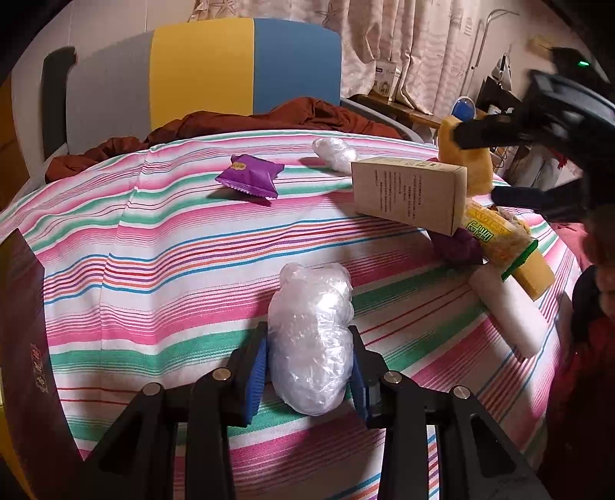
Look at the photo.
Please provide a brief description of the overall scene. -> A black gripper is positioned around a bundle of bubble wrap on a surface covered with a multicoloured striped cloth. A carton, a purple packet and various other items lie farther back and to the right, where part of another dark mechanical device is visible. A backrest with grey, yellow and blue sections and a patterned curtain appear in the background.
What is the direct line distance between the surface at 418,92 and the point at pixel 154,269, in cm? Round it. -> about 150 cm
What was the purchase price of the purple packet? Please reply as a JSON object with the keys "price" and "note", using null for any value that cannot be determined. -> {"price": null, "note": "The price of the purple packet cannot be determined from the photo."}
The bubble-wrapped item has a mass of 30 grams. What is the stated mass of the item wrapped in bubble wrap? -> 30 grams
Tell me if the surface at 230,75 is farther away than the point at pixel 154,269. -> yes
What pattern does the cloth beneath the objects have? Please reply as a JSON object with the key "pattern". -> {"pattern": "striped"}
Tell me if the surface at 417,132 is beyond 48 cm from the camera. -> yes
